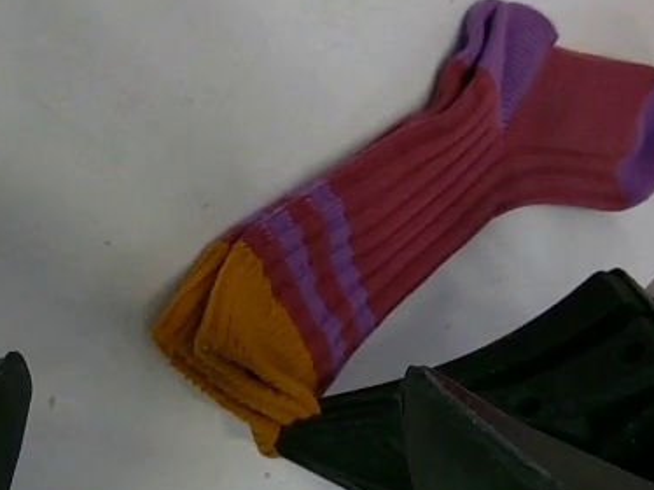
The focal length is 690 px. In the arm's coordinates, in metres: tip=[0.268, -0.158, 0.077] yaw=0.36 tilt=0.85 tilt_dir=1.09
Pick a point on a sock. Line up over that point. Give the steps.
Sock: pixel (528, 123)
Going straight down, the gripper lands at: (67, 289)
Error right in the picture ≈ 0.206 m
Error up in the picture ≈ 0.036 m
Picture right, in the arm's axes = (cos(yaw), sin(yaw)) = (cos(0.36), sin(0.36)) = (0.936, 0.352)
Picture up, in the arm's axes = (-sin(yaw), cos(yaw)) = (-0.352, 0.936)
Move = error right × picture right + error up × picture up = 0.206 × (0.936, 0.352) + 0.036 × (-0.352, 0.936) = (0.180, 0.106) m
Goal = tip + move = (0.268, -0.158) + (0.180, 0.106) = (0.448, -0.052) m
Distance to move = √(0.180² + 0.106²) = 0.209 m
Lined up before the move (within 0.02 m)? 0.209 ≥ 0.02, so no
